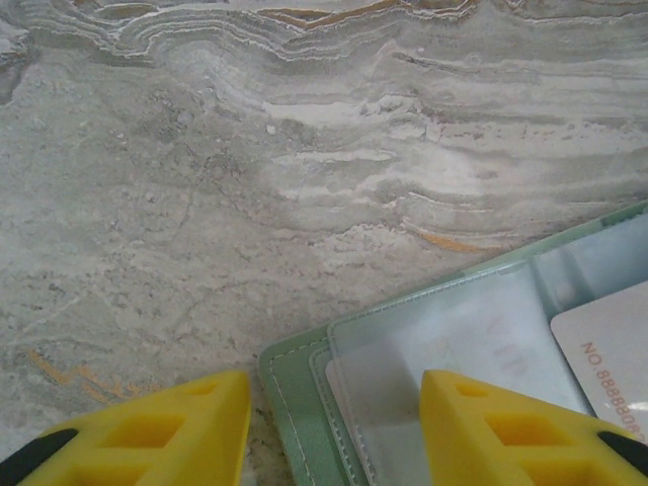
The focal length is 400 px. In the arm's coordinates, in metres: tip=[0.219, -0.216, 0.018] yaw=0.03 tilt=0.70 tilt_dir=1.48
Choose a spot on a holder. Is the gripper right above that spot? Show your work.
Holder: pixel (299, 396)
Where the gripper would land: (333, 391)
Gap right in the image ≈ -0.008 m
Gap up in the image ≈ -0.002 m
Image right, in the arm's axes = (cos(yaw), sin(yaw)) = (cos(0.03), sin(0.03)) = (1.000, 0.030)
Image up, in the arm's axes = (-sin(yaw), cos(yaw)) = (-0.030, 1.000)
Move = gap right × image right + gap up × image up = -0.008 × (1.000, 0.030) + (-0.002) × (-0.030, 1.000) = (-0.008, -0.002) m
Goal = tip + move = (0.219, -0.216) + (-0.008, -0.002) = (0.211, -0.218) m
Length of the move = √((-0.008)² + (-0.002)²) = 0.008 m
Lined up (within 0.02 m)? 0.008 < 0.02, so yes
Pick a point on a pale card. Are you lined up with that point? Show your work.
Pale card: pixel (608, 354)
Where the gripper would land: (333, 391)
Gap right in the image ≈ 0.068 m
Gap up in the image ≈ 0.008 m
Image right, in the arm's axes = (cos(yaw), sin(yaw)) = (cos(0.03), sin(0.03)) = (1.000, 0.030)
Image up, in the arm's axes = (-sin(yaw), cos(yaw)) = (-0.030, 1.000)
Move = gap right × image right + gap up × image up = 0.068 × (1.000, 0.030) + 0.008 × (-0.030, 1.000) = (0.068, 0.010) m
Goal = tip + move = (0.219, -0.216) + (0.068, 0.010) = (0.287, -0.206) m
Length of the move = √(0.068² + 0.010²) = 0.069 m
Lined up (within 0.02 m)? 0.069 ≥ 0.02, so no
